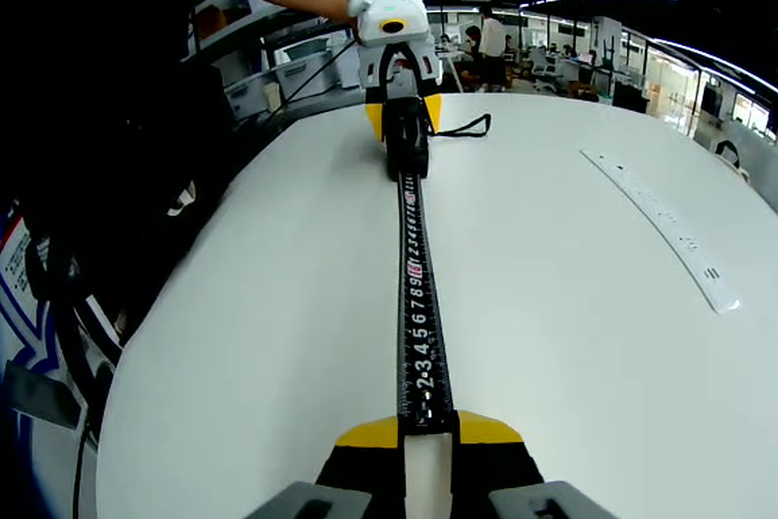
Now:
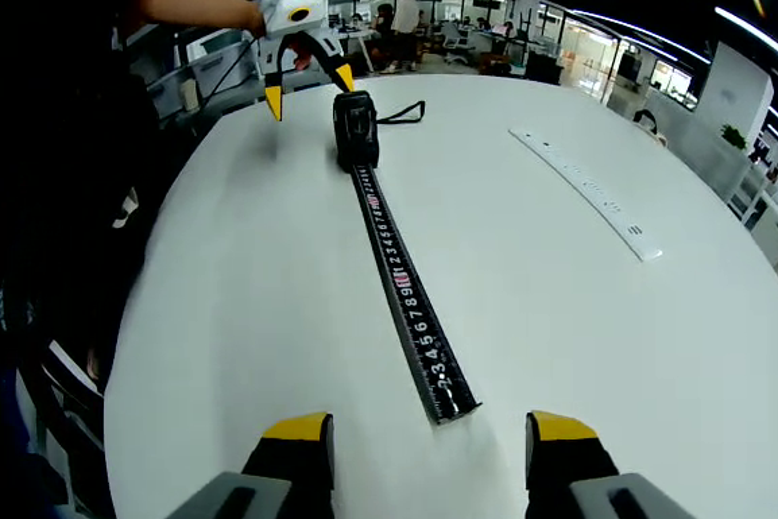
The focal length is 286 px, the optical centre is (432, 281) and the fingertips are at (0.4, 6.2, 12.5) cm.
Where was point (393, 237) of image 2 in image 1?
[418, 232]
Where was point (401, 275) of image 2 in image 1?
[415, 266]
